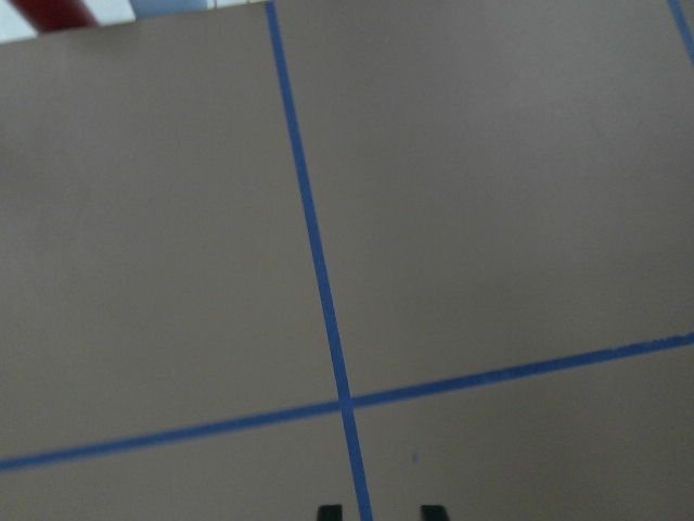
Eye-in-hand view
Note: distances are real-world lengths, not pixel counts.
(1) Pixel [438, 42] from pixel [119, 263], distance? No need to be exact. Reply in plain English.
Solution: I'd say 334 millimeters.
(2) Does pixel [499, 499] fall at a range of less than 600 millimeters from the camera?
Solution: Yes.
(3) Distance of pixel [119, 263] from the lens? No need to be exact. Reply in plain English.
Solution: Depth: 419 millimeters.
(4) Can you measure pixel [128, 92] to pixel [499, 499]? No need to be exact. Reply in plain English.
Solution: Best guess: 460 millimeters.
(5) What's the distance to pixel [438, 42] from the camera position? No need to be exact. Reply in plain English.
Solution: 446 millimeters from the camera.
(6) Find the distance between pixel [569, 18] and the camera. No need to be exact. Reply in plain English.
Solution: About 452 millimeters.
